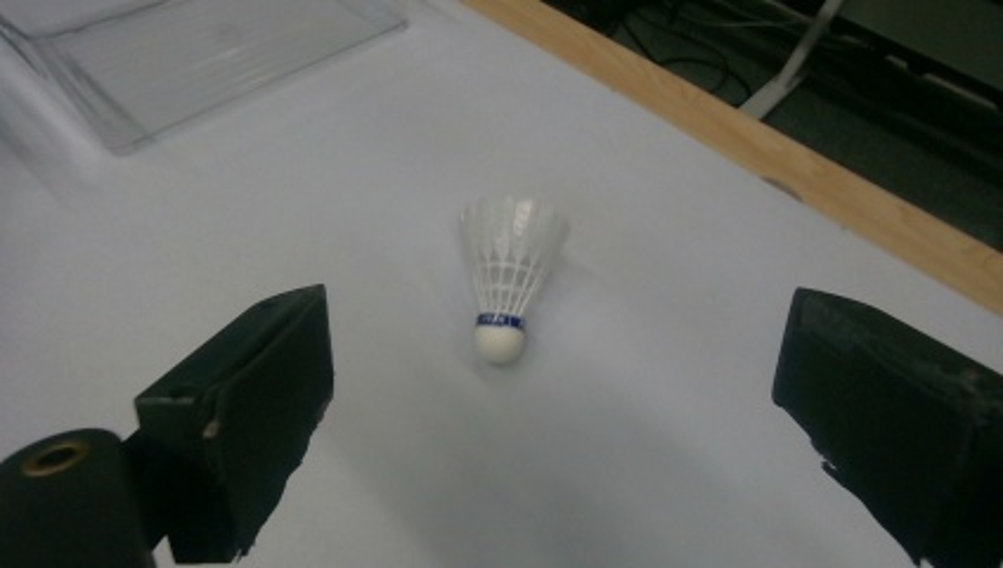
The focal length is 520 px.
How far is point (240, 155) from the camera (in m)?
0.331
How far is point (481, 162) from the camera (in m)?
0.354
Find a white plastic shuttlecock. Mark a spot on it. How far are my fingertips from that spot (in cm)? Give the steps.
Where the fingertips would meet: at (541, 313), depth ~ 11.2 cm
White plastic shuttlecock: at (514, 228), depth ~ 26.0 cm
Forward = object depth - fingertip depth = 26.0 - 11.2 = 14.8 cm
Right of the fingertips ~ -0.2 cm
Down from the fingertips ~ -3.4 cm
Straight-line distance = sqrt(forward**2 + right**2 + down**2) = sqrt(14.8**2 + (-0.2)**2 + (-3.4)**2) = 15.2 cm
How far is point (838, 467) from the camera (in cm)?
7.6
